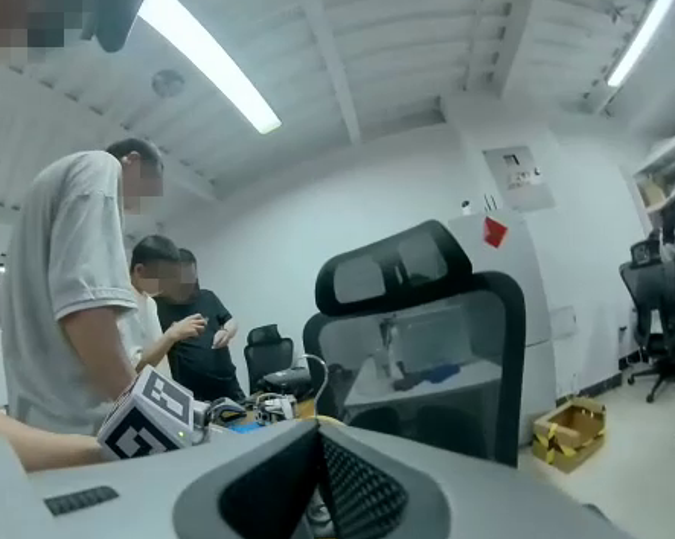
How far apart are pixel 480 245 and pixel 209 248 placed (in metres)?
2.485

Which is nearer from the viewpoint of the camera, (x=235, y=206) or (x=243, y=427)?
(x=243, y=427)

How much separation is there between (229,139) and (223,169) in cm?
42.9

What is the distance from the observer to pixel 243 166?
2285 millimetres

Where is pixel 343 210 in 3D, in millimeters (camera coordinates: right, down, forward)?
(57, -526, 2065)

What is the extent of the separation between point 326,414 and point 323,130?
2.345 m

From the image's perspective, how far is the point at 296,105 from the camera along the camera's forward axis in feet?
5.817

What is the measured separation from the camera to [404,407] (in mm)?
418

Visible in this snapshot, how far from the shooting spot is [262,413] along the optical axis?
1.967 feet

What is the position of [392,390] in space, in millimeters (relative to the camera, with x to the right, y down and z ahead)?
(124, 258, 448)

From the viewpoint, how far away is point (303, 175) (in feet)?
7.302

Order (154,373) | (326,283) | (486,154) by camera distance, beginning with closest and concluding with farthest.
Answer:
(154,373), (326,283), (486,154)

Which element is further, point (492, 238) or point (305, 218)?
point (305, 218)

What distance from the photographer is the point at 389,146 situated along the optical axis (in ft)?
6.835

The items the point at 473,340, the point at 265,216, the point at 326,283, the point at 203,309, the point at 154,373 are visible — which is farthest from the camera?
the point at 265,216

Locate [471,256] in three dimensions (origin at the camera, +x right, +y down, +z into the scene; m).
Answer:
(0.784, -0.094, 1.272)

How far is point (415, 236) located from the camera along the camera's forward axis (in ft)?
1.639

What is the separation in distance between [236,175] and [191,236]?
0.890 metres

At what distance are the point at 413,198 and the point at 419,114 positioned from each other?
3.164ft

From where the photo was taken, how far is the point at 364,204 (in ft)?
6.666

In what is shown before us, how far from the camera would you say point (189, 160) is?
6.422 feet

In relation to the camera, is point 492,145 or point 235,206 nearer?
point 492,145

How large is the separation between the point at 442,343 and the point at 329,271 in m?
0.304
